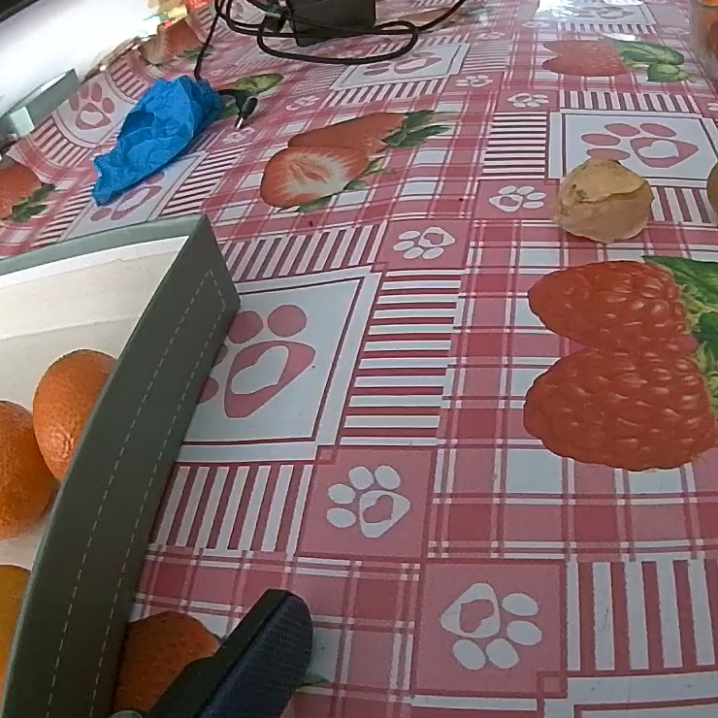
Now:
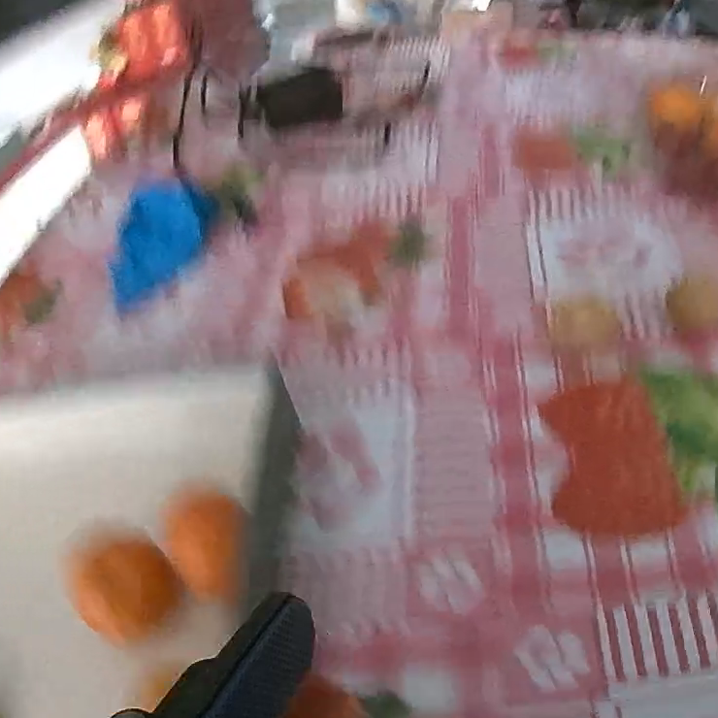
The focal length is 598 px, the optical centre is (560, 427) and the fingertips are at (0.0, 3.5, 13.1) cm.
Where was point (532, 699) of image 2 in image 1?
[452, 683]
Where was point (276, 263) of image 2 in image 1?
[265, 150]
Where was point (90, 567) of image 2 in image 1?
out of view
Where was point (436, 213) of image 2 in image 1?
[450, 104]
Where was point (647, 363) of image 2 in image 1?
[680, 252]
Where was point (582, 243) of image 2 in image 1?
[614, 134]
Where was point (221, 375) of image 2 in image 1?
[151, 238]
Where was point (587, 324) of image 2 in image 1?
[608, 205]
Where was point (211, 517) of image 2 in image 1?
[88, 392]
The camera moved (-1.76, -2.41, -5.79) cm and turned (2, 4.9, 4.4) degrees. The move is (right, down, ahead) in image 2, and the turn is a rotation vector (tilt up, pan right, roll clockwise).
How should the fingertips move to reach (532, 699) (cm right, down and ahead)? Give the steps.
Match in image 1: (452, 683)
Lens distortion: large, but it has little effect on this depth
Corrected for the turn = (452, 683) rotated by (-2, -4.9, -4.4) degrees = (418, 723)
Disparity in x = 418 - 532 = -114 px
Pixels from centre = 418 - 560 = -142 px
Depth = (focal length · move right - pixels from centre · move ahead) / disparity = (598 · (-1.76) - (-142) · (-5.79)) / (-114) = (-1052.48 - 822.18) / (-114) = -1874.66 / (-114) = 16.4 cm
Right of the camera ≈ -0.8 cm
Down from the camera ≈ 8.0 cm
From the fingertips = (right, down, depth) - fingertips = (-0.8, 8.0, 16.4) - (0.0, 3.5, 13.1) = (-0.8, 4.5, 3.3) cm
Between the fingers? no
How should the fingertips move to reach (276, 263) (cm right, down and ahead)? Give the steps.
Match in image 1: (265, 150)
Lens distortion: too large to triangulate
Estimated depth ≈ 28.8 cm
Right of the camera ≈ -15.4 cm
Down from the camera ≈ -8.9 cm
From the fingertips = (right, down, depth) - fingertips = (-15.4, -8.9, 28.8) - (0.0, 3.5, 13.1) = (-15.4, -12.4, 15.7) cm
Between the fingers? no
